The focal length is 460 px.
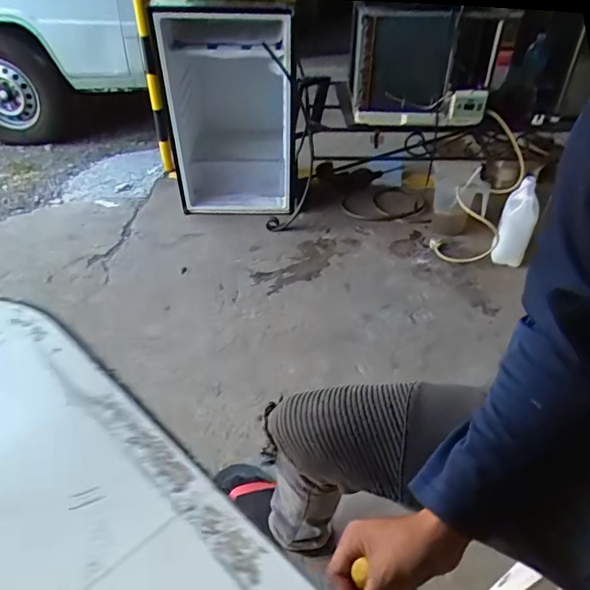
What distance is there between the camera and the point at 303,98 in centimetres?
202.7

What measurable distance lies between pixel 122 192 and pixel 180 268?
2.145 feet

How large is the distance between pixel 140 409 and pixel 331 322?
1216 millimetres

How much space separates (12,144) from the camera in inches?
96.87

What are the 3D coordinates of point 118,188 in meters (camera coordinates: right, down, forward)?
(-0.794, -0.476, 2.083)

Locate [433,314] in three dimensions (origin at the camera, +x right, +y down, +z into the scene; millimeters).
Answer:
(468, 66, 1566)

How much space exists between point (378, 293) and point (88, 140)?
1870mm

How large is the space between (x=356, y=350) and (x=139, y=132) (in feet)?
6.27

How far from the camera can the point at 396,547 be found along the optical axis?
0.44 meters

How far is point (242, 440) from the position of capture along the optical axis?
1157mm

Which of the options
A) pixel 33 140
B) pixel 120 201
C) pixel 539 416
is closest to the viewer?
pixel 539 416

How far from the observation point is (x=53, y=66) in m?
2.13

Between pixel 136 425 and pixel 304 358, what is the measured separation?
1118 mm

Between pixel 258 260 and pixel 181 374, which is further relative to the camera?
pixel 258 260

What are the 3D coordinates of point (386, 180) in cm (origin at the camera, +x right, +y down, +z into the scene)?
(44.2, -55.2, 223.2)

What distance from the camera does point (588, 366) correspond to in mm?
437

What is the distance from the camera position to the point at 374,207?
2225mm

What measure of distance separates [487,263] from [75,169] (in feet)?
6.40

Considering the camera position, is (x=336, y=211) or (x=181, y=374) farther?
(x=336, y=211)

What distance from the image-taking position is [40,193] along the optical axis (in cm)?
218.1

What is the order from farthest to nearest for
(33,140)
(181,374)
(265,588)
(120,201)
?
(33,140)
(120,201)
(181,374)
(265,588)

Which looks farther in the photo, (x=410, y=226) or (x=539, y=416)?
(x=410, y=226)

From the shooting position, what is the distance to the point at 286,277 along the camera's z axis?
1.68 meters
